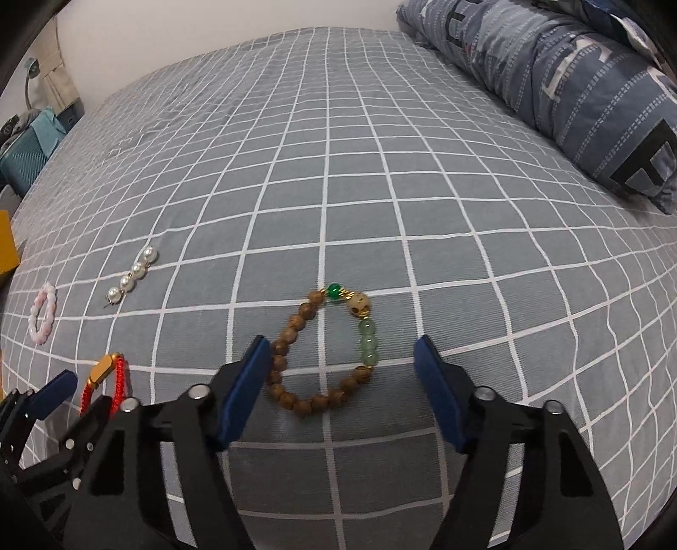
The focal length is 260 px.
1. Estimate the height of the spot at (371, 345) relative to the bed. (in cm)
0.0 cm
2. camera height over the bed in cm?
11.7 cm
